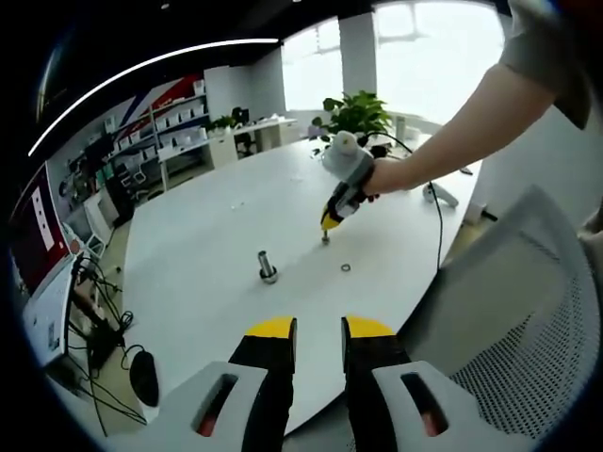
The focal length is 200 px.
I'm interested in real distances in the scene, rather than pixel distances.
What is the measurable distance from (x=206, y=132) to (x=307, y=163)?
3004 millimetres

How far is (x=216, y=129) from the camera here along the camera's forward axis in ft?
9.447

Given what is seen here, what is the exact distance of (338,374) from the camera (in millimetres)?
225

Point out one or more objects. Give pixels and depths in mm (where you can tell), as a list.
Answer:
- threaded steel stud (268,269): 356 mm
- potted plant (356,113): 859 mm
- black mouse (143,376)
- white mesh chair (528,311)
- white table (217,217): 591 mm

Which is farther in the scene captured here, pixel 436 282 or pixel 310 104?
pixel 310 104

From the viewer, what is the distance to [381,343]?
0.246 feet

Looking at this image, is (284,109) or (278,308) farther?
(284,109)

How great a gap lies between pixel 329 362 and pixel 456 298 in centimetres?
23.7

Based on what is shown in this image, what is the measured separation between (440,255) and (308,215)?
1.176 ft

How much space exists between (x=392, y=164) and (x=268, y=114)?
5248 mm

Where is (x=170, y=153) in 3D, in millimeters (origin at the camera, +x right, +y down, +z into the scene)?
(-2066, -1090, 2127)

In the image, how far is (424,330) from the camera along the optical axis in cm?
26.1

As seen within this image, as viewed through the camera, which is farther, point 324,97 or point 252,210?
point 324,97

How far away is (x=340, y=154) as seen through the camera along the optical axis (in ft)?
0.942

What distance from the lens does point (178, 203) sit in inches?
28.36

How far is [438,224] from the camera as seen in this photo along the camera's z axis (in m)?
0.478

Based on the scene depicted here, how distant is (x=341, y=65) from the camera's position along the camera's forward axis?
2.257 metres

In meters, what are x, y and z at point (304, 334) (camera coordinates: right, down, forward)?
(-0.017, 0.164, 0.281)
